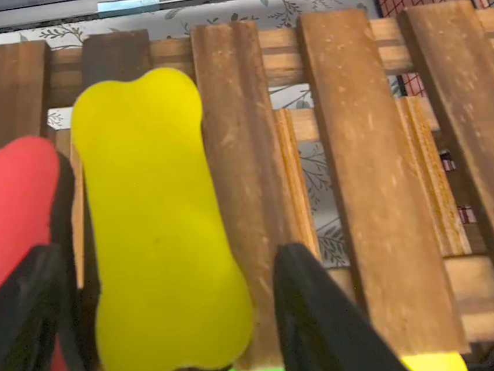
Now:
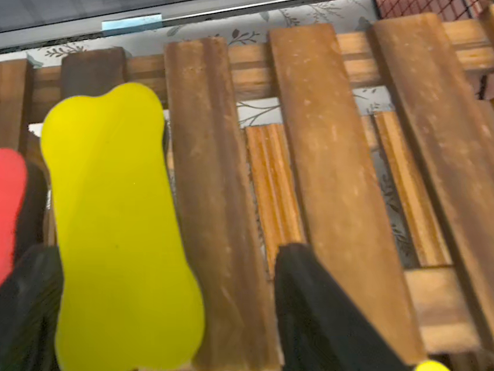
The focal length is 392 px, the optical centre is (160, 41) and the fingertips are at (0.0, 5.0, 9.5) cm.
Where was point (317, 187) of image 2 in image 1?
[355, 176]
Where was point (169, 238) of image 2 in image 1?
[212, 228]
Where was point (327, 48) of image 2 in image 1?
[360, 34]
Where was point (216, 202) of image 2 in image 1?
[251, 191]
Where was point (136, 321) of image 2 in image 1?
[184, 318]
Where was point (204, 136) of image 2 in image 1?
[236, 123]
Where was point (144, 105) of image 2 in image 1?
[180, 90]
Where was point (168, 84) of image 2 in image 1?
[197, 69]
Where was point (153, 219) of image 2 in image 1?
[195, 209]
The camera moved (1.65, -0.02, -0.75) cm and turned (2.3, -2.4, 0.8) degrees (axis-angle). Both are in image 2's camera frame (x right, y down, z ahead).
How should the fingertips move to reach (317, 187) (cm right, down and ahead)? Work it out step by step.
Same point in image 1: (355, 176)
Lens distortion: small
Without the rotation = (355, 176) rotated by (-2.3, 2.4, -0.8) degrees = (381, 194)
Disparity in x = 381 - 317 = 64 px
Pixels from centre = 381 - 160 = 221 px
Depth = (focal length * move right - pixels from centre * move ahead) / disparity = (392 * 1.65 - 221 * (-0.75)) / 64 = (646.8 - (-165.75)) / 64 = 812.55 / 64 = 12.7 cm
Right of the camera ≈ 5.1 cm
Down from the camera ≈ 4.4 cm
Offset = (right, down, depth) - fingertips = (5.1, 4.4, 12.7) - (0.0, 5.0, 9.5) = (5.1, -0.6, 3.2) cm
Would the fingertips close on that exact spot? no
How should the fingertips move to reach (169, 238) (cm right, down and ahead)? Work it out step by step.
Same point in image 1: (212, 228)
Lens distortion: small
Without the rotation = (212, 228) rotated by (-2.3, 2.4, -0.8) degrees = (233, 248)
Disparity in x = 233 - 169 = 64 px
Pixels from centre = 233 - 160 = 73 px
Depth = (focal length * move right - pixels from centre * move ahead) / disparity = (392 * 1.65 - 73 * (-0.75)) / 64 = (646.8 - (-54.75)) / 64 = 701.55 / 64 = 11.0 cm
Right of the camera ≈ 0.2 cm
Down from the camera ≈ 5.2 cm
Offset = (right, down, depth) - fingertips = (0.2, 5.2, 11.0) - (0.0, 5.0, 9.5) = (0.2, 0.2, 1.5) cm
Would the fingertips close on that exact spot? maybe
